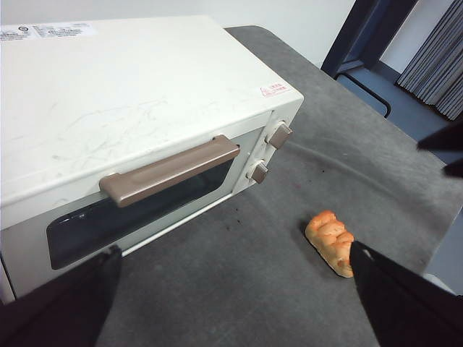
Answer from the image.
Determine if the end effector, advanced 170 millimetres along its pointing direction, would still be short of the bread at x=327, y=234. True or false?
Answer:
True.
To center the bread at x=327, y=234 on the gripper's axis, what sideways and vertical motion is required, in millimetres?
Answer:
139 millimetres to the right, 196 millimetres down.
